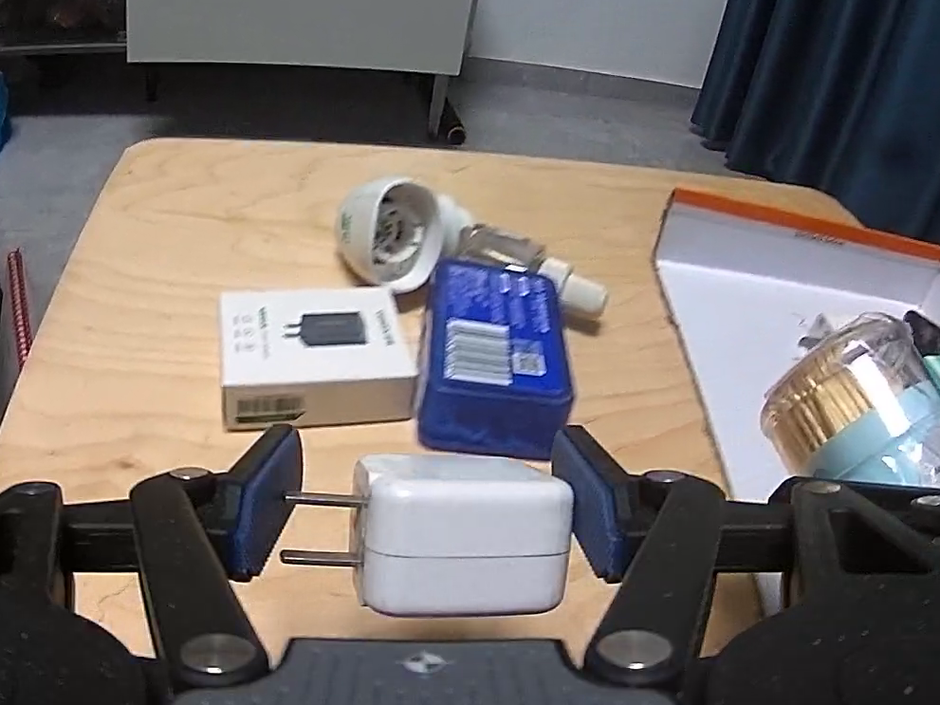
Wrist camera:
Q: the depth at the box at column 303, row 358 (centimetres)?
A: I'd say 26.0 centimetres.
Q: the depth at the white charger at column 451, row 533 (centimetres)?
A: I'd say 11.6 centimetres.
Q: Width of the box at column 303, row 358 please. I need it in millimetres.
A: It's about 71 millimetres across.
